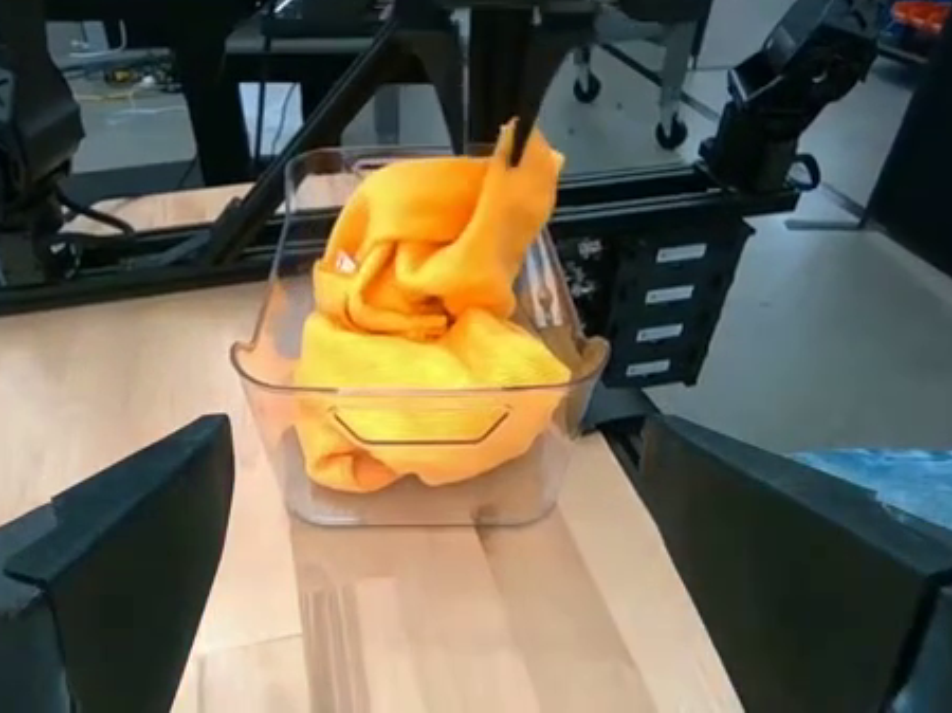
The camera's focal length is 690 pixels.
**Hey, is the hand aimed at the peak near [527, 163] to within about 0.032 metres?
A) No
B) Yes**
A

